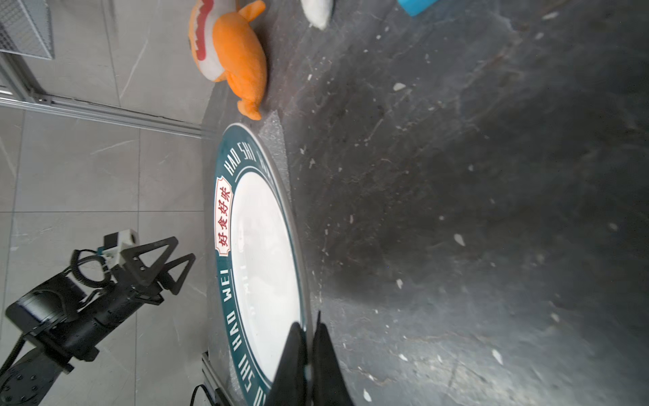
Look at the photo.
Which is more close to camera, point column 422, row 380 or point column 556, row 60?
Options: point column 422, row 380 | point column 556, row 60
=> point column 556, row 60
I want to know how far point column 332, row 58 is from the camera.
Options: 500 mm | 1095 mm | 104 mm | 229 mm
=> 229 mm
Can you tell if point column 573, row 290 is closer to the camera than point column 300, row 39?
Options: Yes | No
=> Yes
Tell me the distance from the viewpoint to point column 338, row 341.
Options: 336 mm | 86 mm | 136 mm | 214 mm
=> 214 mm
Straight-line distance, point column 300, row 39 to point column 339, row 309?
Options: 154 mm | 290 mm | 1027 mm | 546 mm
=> 290 mm
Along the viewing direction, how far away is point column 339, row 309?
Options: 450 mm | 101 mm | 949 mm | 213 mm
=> 213 mm
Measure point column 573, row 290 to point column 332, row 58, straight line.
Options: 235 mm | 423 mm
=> 235 mm
